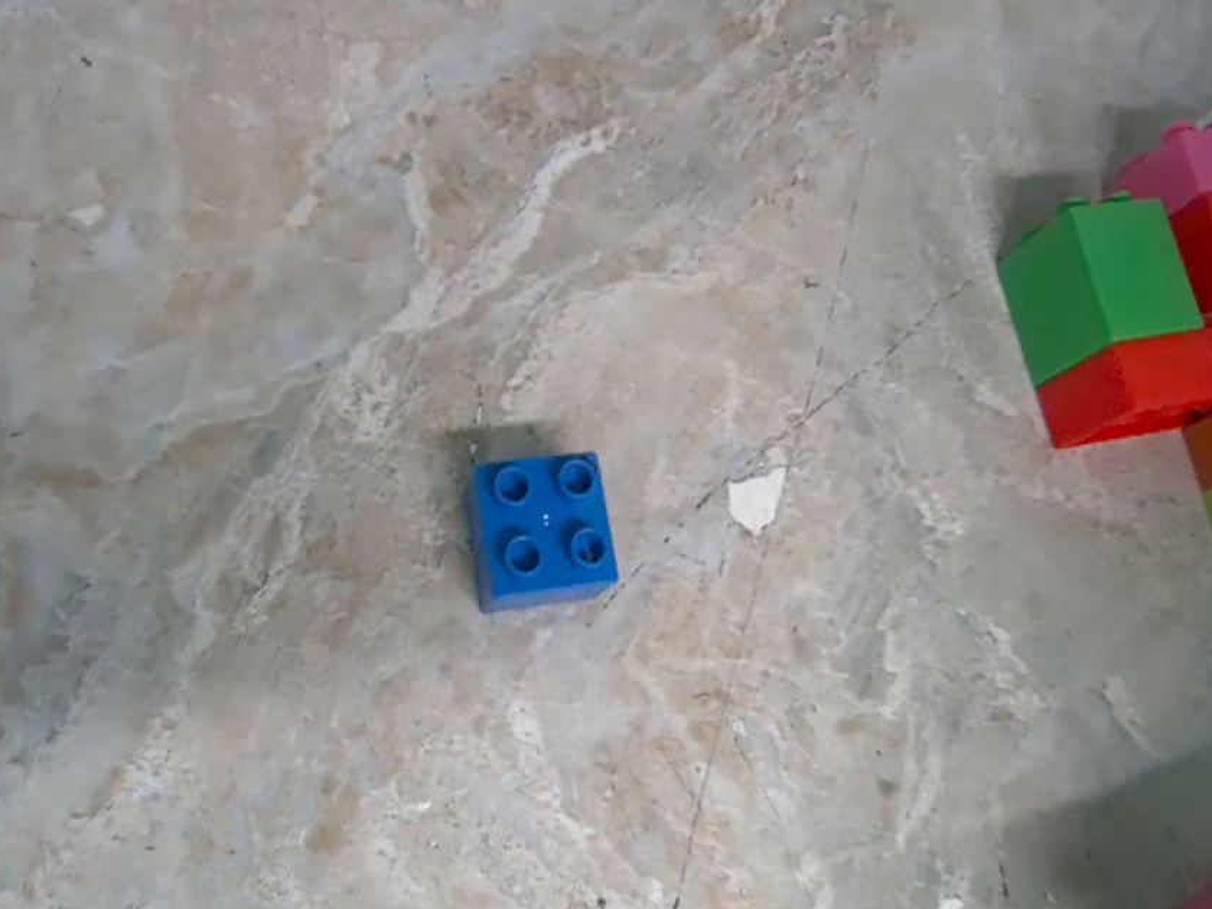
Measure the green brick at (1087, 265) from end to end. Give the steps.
Physical size ≈ 4.0 cm
Edge pixels: (1066, 204), (1115, 342)
Size in the image = sqrt((1115 - 1066)^2 + (342 - 204)^2) = 146 px
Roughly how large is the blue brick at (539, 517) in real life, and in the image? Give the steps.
Physical size ≈ 3.3 cm
Edge pixels: (531, 459), (551, 602)
Size in the image = sqrt((551 - 531)^2 + (602 - 459)^2) = 144 px
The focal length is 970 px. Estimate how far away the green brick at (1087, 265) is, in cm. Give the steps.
Distance = focal length * physical size / size in the image = 970 * 4.0 / 146 = 26.6 cm
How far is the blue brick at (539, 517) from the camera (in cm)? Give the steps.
Distance = focal length * physical size / size in the image = 970 * 3.3 / 144 = 22.2 cm
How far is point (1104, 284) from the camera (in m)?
0.272
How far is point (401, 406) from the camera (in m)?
0.258
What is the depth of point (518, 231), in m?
0.276
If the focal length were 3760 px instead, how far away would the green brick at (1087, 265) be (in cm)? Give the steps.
Distance = focal length * physical size / size in the image = 3760 * 4.0 / 146 = 103.0 cm
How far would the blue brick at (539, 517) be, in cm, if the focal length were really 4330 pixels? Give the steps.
Distance = focal length * physical size / size in the image = 4330 * 3.3 / 144 = 99.2 cm
